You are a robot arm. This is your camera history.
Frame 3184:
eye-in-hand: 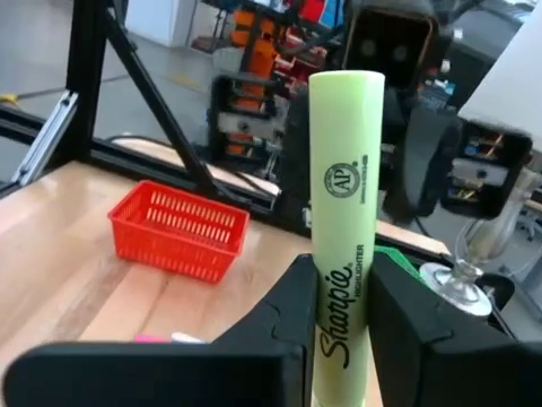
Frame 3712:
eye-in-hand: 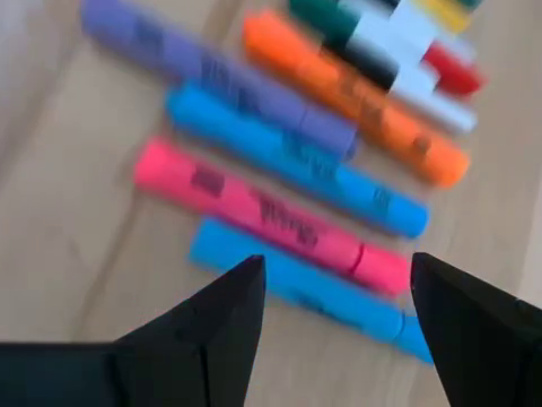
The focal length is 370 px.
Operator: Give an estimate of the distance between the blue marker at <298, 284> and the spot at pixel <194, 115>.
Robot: about 8 cm
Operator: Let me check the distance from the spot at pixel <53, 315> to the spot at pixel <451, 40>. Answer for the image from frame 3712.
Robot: about 21 cm
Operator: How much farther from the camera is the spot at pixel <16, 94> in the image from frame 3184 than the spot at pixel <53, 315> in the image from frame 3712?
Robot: 245 cm
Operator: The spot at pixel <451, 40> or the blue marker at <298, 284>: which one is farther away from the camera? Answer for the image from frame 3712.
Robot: the spot at pixel <451, 40>
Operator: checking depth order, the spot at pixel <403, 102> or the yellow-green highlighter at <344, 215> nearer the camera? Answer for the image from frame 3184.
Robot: the yellow-green highlighter at <344, 215>
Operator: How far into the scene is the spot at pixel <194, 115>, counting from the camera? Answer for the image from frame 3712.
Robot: about 14 cm
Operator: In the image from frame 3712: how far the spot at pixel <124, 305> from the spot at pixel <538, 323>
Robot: about 13 cm
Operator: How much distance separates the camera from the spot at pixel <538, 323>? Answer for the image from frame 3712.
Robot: about 6 cm
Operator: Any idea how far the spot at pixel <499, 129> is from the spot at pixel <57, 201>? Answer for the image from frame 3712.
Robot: about 21 cm
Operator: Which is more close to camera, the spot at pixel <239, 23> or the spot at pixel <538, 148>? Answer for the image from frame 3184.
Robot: the spot at pixel <538, 148>
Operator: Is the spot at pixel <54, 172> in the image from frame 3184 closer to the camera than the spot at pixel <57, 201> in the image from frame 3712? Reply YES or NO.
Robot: NO
